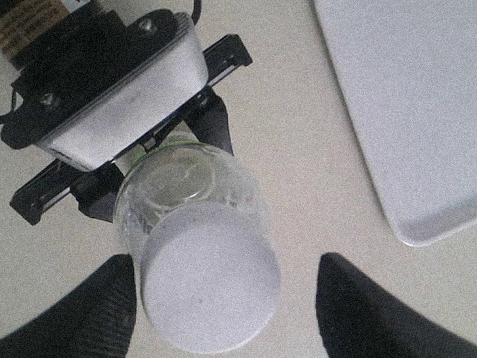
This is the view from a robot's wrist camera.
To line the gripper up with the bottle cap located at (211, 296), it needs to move 0.2 inches left.
